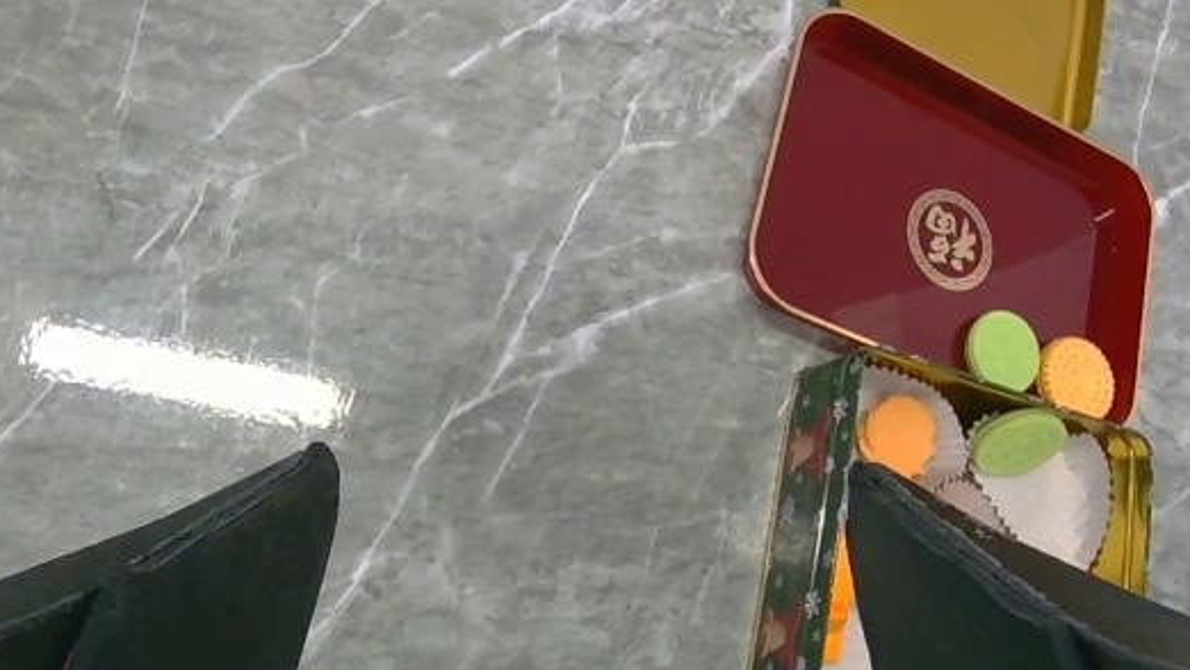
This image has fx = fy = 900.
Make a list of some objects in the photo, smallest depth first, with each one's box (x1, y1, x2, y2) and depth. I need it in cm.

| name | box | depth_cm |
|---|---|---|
| white paper cup liner | [857, 365, 967, 490] | 41.2 |
| orange round cookie | [857, 394, 937, 479] | 41.4 |
| green round cookie | [971, 408, 1069, 476] | 42.5 |
| white paper cup liner | [973, 435, 1112, 570] | 45.2 |
| green round cookie | [964, 310, 1042, 392] | 45.7 |
| red tray | [745, 11, 1154, 422] | 46.4 |
| orange round cookie | [1037, 335, 1115, 417] | 46.8 |

